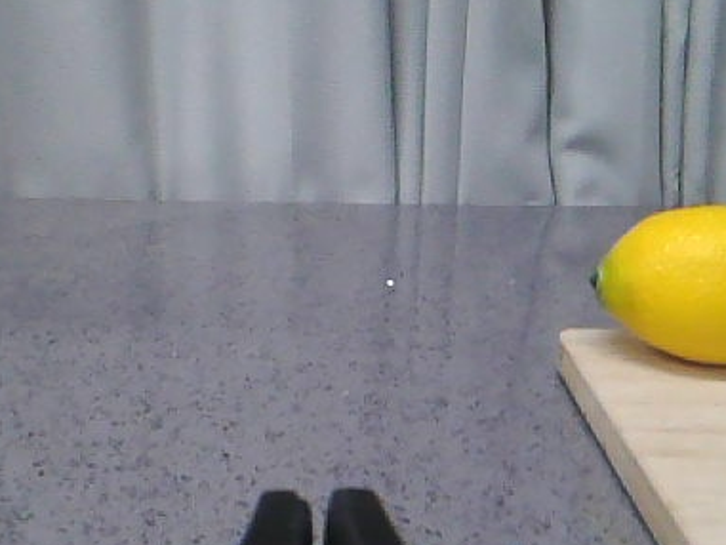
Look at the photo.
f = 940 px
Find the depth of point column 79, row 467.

0.340 metres.

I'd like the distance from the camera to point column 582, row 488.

0.335 metres.

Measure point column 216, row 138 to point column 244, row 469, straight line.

0.448 metres.

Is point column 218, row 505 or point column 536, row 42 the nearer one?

Point column 218, row 505.

